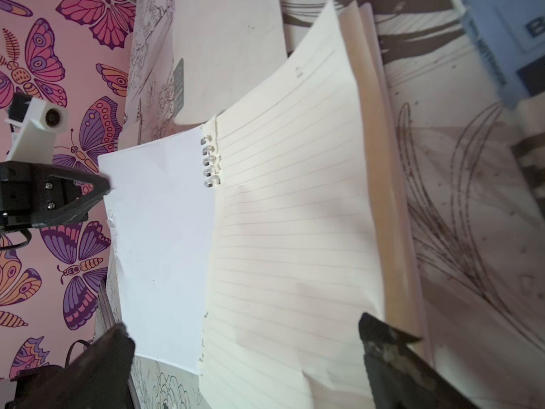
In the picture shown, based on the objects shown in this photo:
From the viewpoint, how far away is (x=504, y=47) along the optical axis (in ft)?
0.31

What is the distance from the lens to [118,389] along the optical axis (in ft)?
0.27

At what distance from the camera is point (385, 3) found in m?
0.12

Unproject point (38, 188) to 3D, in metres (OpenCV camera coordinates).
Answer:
(-0.259, -0.016, 0.238)

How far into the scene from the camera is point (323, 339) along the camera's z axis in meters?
0.13

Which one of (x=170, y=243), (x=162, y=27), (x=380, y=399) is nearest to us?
(x=380, y=399)

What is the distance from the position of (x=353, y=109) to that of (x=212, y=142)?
129mm

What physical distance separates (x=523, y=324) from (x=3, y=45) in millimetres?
817

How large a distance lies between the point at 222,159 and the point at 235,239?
0.216ft

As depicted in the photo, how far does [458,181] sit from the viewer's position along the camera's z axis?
0.10 metres

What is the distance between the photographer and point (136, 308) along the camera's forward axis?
0.26 metres

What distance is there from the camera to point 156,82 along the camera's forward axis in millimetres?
378

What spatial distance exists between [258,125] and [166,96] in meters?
0.24

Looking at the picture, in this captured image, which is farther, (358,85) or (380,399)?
(358,85)

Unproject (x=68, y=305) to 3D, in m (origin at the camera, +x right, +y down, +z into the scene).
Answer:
(-0.558, 0.257, 0.604)

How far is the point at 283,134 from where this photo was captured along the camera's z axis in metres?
0.16

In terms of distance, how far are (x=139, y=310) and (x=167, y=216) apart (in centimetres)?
11.0

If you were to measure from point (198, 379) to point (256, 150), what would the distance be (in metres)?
0.20

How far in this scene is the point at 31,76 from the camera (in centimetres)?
47.6

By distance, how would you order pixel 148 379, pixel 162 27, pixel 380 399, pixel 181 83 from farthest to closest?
1. pixel 162 27
2. pixel 148 379
3. pixel 181 83
4. pixel 380 399

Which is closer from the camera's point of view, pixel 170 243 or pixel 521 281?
pixel 521 281

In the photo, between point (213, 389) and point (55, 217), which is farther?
point (55, 217)

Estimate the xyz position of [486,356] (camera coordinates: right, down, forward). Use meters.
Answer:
(0.075, 0.050, 0.096)
